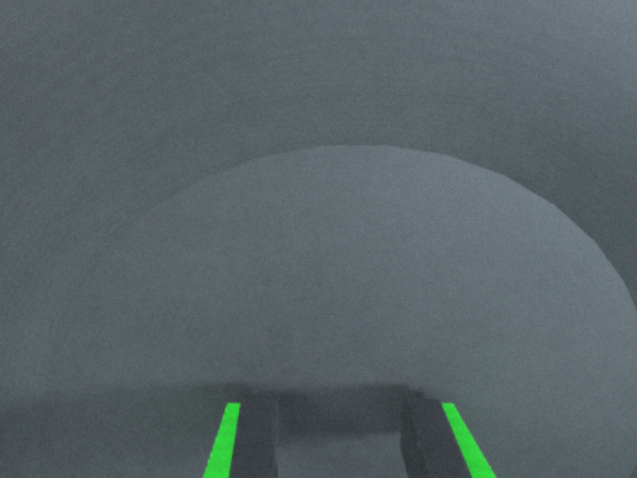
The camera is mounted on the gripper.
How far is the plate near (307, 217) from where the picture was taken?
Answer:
103 millimetres from the camera.
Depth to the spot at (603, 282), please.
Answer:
Roughly 110 millimetres.
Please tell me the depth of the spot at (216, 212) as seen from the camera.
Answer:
102 millimetres, roughly.
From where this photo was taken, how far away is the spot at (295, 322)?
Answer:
112 millimetres from the camera.
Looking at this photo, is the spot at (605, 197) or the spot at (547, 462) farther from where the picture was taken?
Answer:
the spot at (547, 462)
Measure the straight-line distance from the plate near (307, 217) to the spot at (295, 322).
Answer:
That's roughly 23 millimetres.
